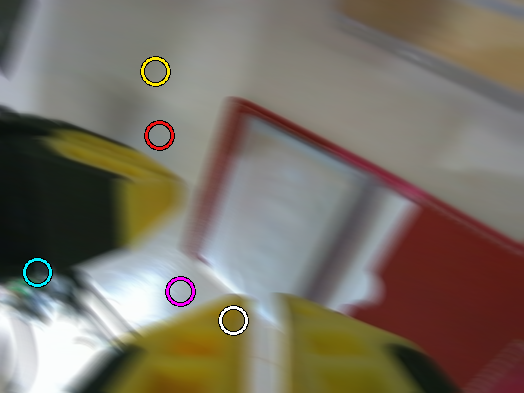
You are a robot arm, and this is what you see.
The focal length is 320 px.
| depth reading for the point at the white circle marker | 7.4 cm. |
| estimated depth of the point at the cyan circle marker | 14.5 cm. |
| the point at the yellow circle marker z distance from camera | 20.2 cm. |
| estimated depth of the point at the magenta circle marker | 23.1 cm. |
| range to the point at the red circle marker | 21.1 cm. |
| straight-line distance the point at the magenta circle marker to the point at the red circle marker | 11.1 cm. |
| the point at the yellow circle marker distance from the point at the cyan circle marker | 13.2 cm. |
